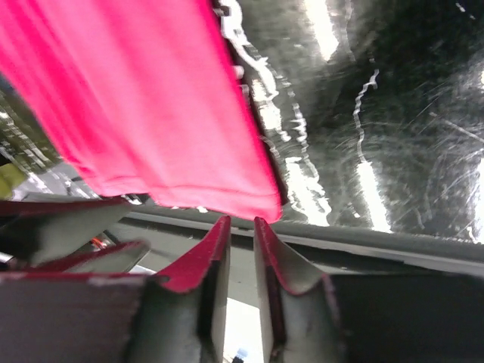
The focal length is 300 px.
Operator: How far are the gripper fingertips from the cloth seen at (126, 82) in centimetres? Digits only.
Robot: 9.6
